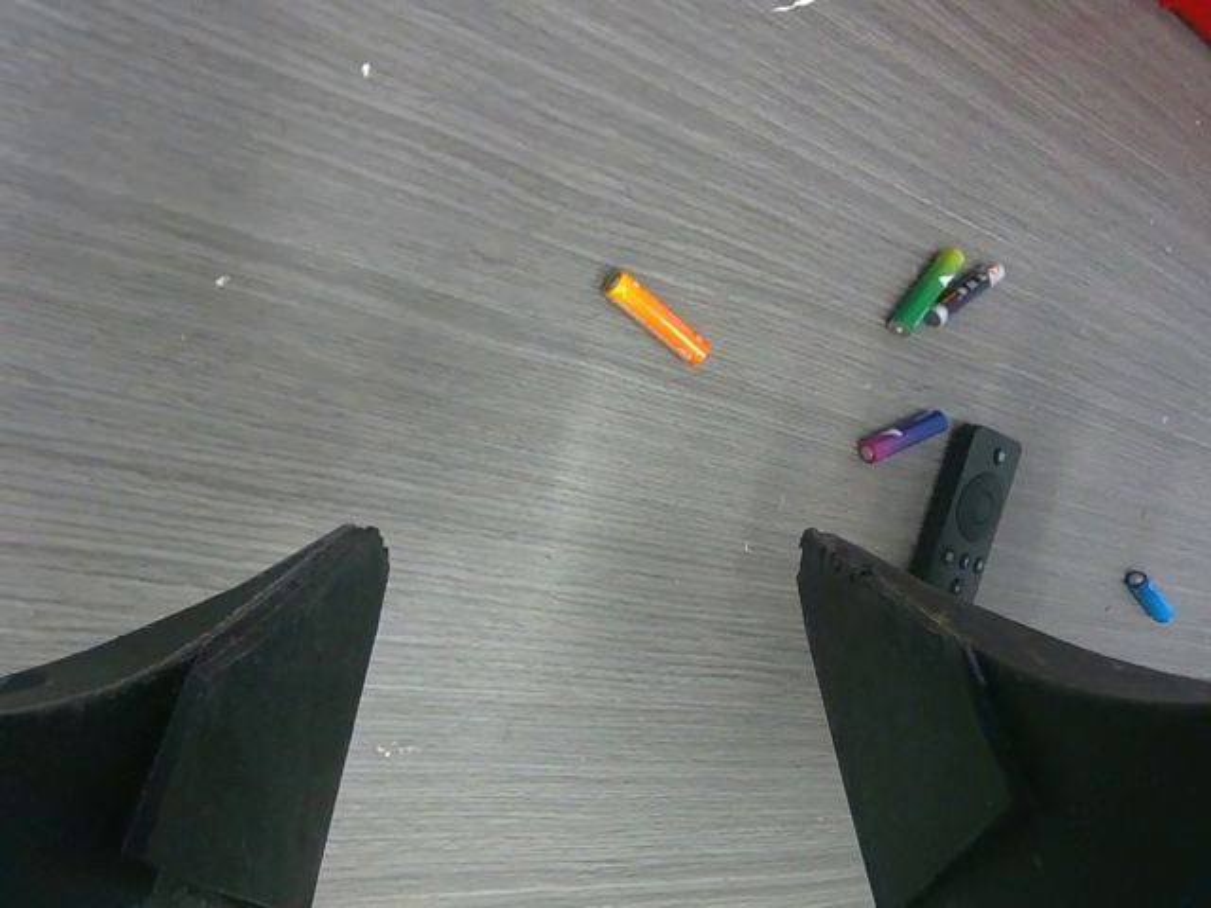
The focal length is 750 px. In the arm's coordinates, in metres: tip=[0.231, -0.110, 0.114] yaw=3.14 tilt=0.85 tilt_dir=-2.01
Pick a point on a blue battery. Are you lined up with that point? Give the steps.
Blue battery: at (1138, 581)
Spot straight below the gripper: (456, 477)
Offset right in the picture ~ 0.375 m
Offset up in the picture ~ -0.083 m
Picture right, in the arm's axes = (cos(yaw), sin(yaw)) = (cos(3.14), sin(3.14)) = (-1.000, 0.002)
Picture up, in the arm's axes = (-sin(yaw), cos(yaw)) = (-0.002, -1.000)
Move = offset right * picture right + offset up * picture up = 0.375 * (-1.000, 0.002) + (-0.083) * (-0.002, -1.000) = (-0.375, 0.084) m
Target = tip + move = (0.231, -0.110) + (-0.375, 0.084) = (-0.144, -0.026) m
Length of the move = sqrt((-0.375)**2 + 0.084**2) = 0.384 m
Lined up (within 0.02 m)? 0.384 >= 0.02, so no
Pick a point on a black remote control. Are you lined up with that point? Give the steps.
Black remote control: at (977, 471)
Spot straight below the gripper: (456, 477)
Offset right in the picture ~ 0.227 m
Offset up in the picture ~ -0.012 m
Picture right, in the arm's axes = (cos(yaw), sin(yaw)) = (cos(3.14), sin(3.14)) = (-1.000, 0.002)
Picture up, in the arm's axes = (-sin(yaw), cos(yaw)) = (-0.002, -1.000)
Move = offset right * picture right + offset up * picture up = 0.227 * (-1.000, 0.002) + (-0.012) * (-0.002, -1.000) = (-0.227, 0.012) m
Target = tip + move = (0.231, -0.110) + (-0.227, 0.012) = (0.004, -0.098) m
Length of the move = sqrt((-0.227)**2 + 0.012**2) = 0.227 m
Lined up (within 0.02 m)? 0.227 >= 0.02, so no
